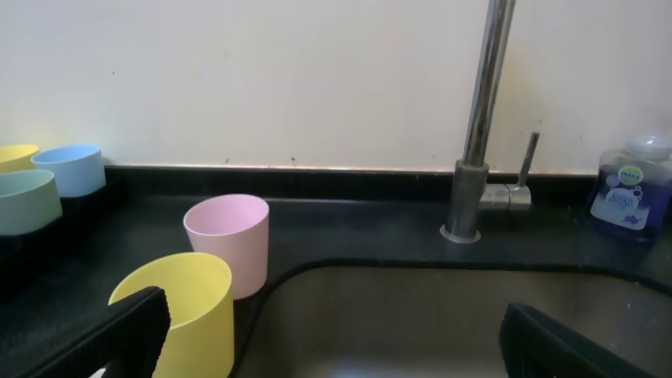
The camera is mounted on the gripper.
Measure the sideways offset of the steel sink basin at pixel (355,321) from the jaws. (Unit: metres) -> 0.017 m right
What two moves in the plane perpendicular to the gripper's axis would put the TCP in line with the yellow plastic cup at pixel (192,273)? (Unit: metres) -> 0.111 m left, 0.102 m down
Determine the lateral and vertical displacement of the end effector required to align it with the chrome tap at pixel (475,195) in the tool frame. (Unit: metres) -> 0.157 m right, 0.115 m down
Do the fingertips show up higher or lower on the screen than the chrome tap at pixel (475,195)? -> lower
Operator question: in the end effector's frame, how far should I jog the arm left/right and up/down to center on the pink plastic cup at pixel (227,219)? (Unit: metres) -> 0.111 m left, 0.110 m down
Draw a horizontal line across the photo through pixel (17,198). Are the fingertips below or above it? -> below
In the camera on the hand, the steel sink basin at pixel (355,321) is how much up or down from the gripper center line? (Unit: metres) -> 0.196 m down
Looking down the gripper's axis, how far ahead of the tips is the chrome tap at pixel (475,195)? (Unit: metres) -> 0.280 m
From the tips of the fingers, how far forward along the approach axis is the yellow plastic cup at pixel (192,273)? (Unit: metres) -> 0.129 m
